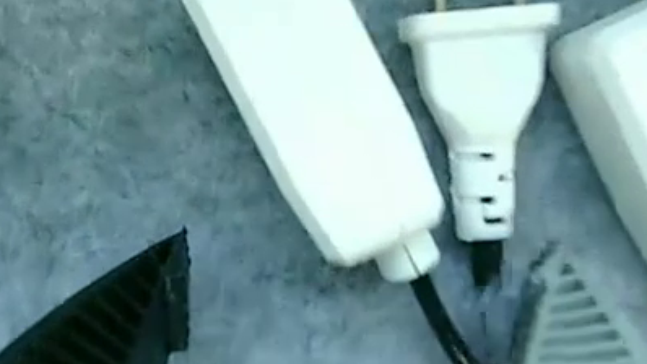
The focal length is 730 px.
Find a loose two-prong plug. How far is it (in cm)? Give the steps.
Pixel: (478, 75)
Edges: (414, 61), (541, 89)
Span in pixels = sqrt((541 - 414)^2 + (89 - 61)^2) = 130 px
Actual span ≈ 2.0 cm
Depth = focal length * actual span / span in pixels = 730 * 2.0 / 130 = 11.2 cm
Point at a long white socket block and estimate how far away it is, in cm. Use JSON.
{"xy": [317, 98], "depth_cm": 11.5}
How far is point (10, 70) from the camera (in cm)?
13.5
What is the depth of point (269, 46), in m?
0.115
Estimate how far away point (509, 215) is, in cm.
12.1
